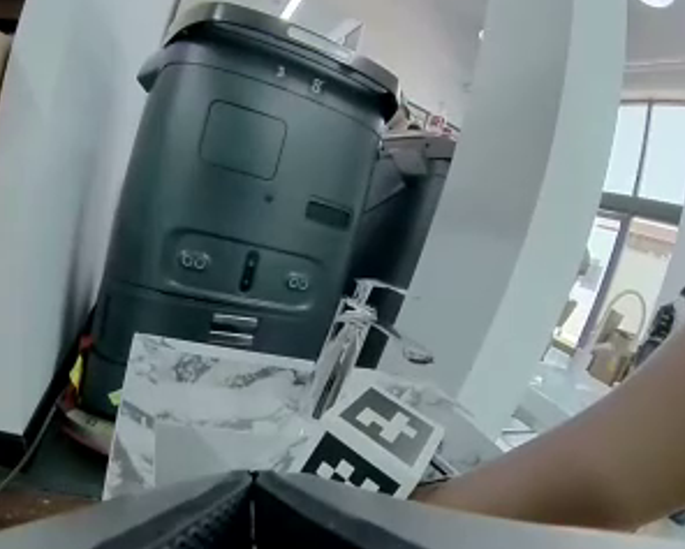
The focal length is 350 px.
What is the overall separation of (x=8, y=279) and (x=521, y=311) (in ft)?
2.965

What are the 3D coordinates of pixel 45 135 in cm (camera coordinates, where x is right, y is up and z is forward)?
(-46.4, 24.3, 41.8)

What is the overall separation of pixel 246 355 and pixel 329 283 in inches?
16.69

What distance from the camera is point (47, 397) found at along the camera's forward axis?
60.5 centimetres

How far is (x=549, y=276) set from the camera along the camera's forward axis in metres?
0.628

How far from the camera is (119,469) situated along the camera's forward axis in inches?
6.55

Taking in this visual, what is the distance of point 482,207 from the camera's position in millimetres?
665

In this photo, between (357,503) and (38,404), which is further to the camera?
(38,404)

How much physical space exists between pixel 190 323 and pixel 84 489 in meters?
0.444

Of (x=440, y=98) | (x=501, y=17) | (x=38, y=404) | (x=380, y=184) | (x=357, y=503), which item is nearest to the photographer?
(x=357, y=503)

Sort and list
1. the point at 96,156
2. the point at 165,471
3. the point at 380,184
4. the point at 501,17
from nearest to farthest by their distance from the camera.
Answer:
the point at 165,471, the point at 501,17, the point at 96,156, the point at 380,184

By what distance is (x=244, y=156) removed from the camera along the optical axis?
637 mm

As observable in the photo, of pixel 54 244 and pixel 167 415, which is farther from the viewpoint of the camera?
pixel 54 244

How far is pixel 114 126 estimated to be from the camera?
853mm

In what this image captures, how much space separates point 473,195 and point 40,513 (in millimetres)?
1063

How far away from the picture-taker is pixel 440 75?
117.30 inches

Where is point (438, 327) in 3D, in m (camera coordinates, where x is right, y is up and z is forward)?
(0.190, -0.102, 0.695)

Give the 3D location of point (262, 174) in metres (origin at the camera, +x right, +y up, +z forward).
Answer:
(-0.150, 0.198, 0.662)

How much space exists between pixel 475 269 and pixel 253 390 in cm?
45.6

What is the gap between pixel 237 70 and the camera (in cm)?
59.1

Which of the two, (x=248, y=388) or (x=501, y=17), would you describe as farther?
(x=501, y=17)

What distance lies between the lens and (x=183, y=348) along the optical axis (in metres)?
0.357

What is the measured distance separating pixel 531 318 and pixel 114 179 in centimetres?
125.1
